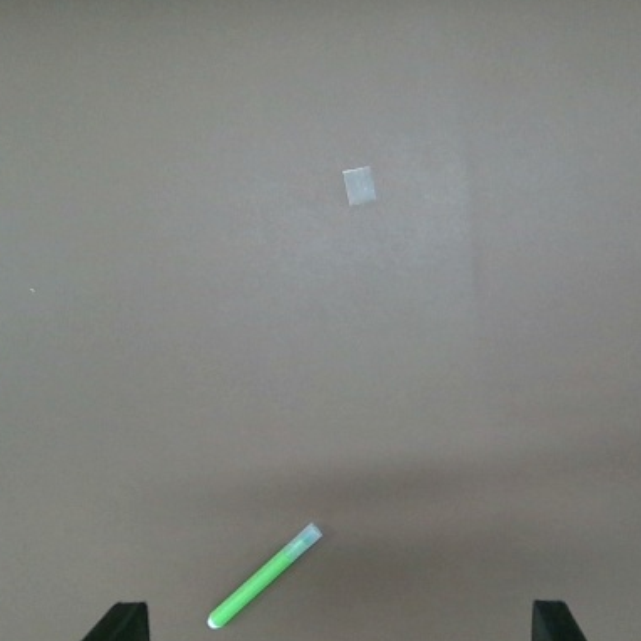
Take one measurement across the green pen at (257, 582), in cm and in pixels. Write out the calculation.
Real span: about 13.7 cm
Edge pixels: (210, 626), (317, 527)
Span in the image = sqrt((317 - 210)^2 + (626 - 527)^2) = 146 px
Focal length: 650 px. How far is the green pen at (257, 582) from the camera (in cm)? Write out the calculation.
Depth = focal length * real span / span in the image = 650 * 13.7 / 146 = 61.0 cm
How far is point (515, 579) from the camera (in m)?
0.589
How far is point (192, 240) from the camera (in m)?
0.563
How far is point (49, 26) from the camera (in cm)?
54.5
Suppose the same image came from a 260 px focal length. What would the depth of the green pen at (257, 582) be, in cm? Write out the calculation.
Depth = focal length * real span / span in the image = 260 * 13.7 / 146 = 24.4 cm
